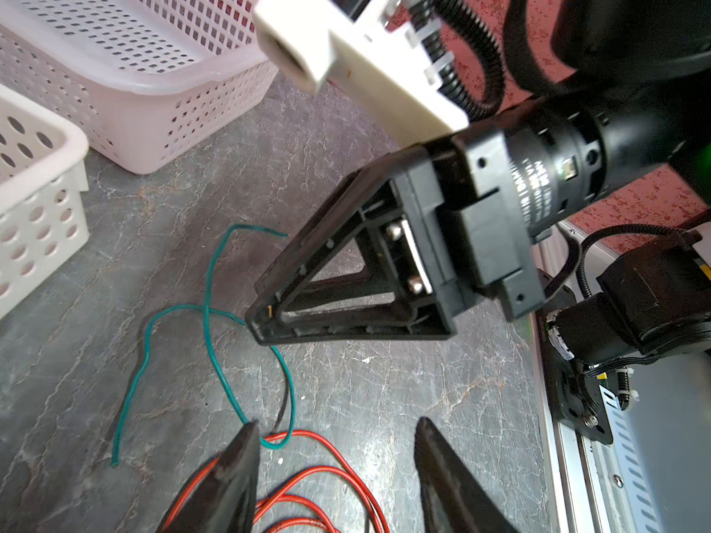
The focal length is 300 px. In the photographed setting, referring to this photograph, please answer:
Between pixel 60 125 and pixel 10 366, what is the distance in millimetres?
123

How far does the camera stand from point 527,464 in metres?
0.272

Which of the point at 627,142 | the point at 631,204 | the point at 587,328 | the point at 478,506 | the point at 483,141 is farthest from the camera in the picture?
the point at 631,204

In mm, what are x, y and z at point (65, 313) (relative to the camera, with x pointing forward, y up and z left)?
(172, -27, 177)

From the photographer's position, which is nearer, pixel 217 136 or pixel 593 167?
pixel 593 167

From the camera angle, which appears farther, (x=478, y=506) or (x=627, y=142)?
(x=627, y=142)

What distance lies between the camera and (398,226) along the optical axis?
10.6 centimetres

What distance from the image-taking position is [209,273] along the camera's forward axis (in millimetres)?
227

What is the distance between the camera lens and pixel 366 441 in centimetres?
21.8

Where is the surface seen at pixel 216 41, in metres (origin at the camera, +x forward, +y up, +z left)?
(0.343, 0.249, 0.166)

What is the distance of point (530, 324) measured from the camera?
0.383 metres

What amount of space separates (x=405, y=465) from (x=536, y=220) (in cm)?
18.4

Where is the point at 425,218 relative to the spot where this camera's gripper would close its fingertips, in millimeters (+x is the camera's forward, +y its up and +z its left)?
(10, 65, -30)

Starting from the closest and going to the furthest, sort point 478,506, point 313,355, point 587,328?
point 478,506 → point 313,355 → point 587,328

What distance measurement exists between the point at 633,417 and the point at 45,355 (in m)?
0.557

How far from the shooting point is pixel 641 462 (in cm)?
33.8

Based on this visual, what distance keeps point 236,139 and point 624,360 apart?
46.0cm

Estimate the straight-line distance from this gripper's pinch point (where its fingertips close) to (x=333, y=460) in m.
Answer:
0.128

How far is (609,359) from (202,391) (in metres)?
0.394

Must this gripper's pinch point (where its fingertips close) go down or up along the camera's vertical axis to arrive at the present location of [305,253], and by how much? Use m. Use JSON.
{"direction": "up", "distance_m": 0.055}

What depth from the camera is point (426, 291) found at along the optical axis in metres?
0.113

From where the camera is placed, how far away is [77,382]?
0.159 metres

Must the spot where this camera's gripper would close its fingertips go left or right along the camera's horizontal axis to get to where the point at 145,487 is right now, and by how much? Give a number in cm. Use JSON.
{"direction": "left", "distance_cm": 10.5}

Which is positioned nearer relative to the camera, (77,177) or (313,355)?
(77,177)

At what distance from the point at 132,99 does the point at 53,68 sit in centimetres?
4.5

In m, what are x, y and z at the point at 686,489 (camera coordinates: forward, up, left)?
(0.347, -0.225, -0.355)

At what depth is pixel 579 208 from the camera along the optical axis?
0.136 meters
